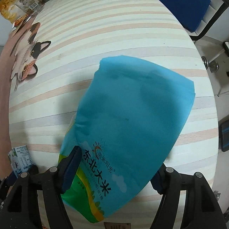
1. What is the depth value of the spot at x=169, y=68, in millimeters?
118
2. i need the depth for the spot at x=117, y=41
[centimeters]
13.1
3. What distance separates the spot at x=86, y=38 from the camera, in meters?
0.138
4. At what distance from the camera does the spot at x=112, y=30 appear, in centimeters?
13.3
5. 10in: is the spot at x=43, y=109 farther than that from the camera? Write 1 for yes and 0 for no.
0
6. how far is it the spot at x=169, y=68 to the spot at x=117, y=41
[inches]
3.2
